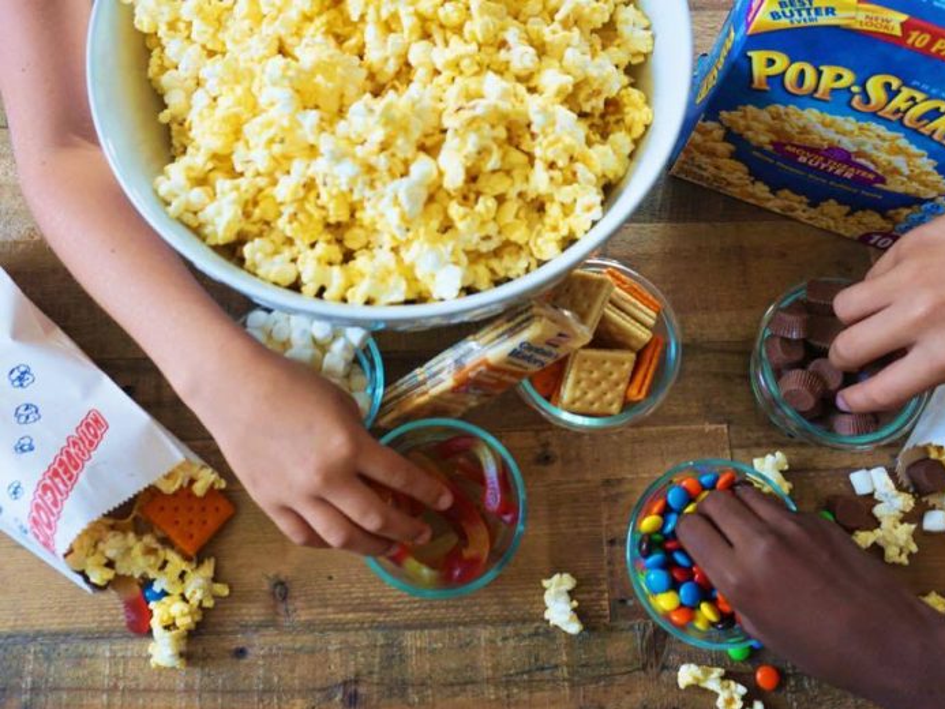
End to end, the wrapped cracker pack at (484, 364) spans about 12 cm.
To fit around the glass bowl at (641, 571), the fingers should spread 10 cm.
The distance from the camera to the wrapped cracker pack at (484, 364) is 65 cm.
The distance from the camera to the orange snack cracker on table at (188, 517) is 69 cm.
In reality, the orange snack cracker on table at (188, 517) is 4 cm wide.
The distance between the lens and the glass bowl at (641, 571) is 71 cm.
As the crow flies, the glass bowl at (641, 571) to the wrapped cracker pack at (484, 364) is 15 cm.
